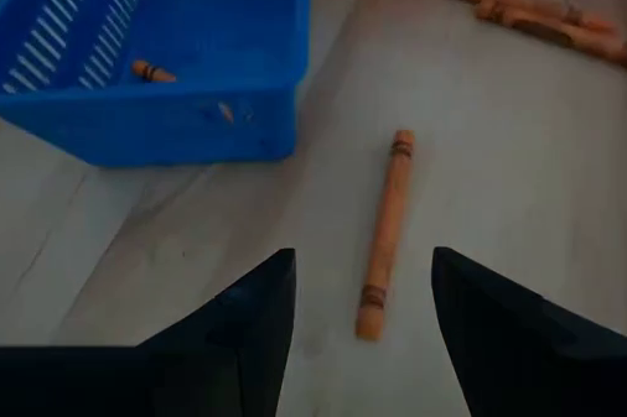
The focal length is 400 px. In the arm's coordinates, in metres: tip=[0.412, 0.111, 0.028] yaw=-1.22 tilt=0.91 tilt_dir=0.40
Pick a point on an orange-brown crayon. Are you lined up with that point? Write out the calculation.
Orange-brown crayon: at (385, 233)
Going straight down, the gripper lands at: (364, 296)
Error right in the picture ≈ 0.008 m
Error up in the picture ≈ 0.023 m
Picture right, in the arm's axes = (cos(yaw), sin(yaw)) = (cos(-1.22), sin(-1.22)) = (0.344, -0.939)
Picture up, in the arm's axes = (-sin(yaw), cos(yaw)) = (0.939, 0.344)
Move = error right × picture right + error up × picture up = 0.008 × (0.344, -0.939) + 0.023 × (0.939, 0.344) = (0.024, 0.000) m
Target = tip + move = (0.412, 0.111) + (0.024, 0.000) = (0.436, 0.111) m
Length of the move = √(0.024² + 0.000²) = 0.024 m
Lined up (within 0.02 m)? 0.024 ≥ 0.02, so no
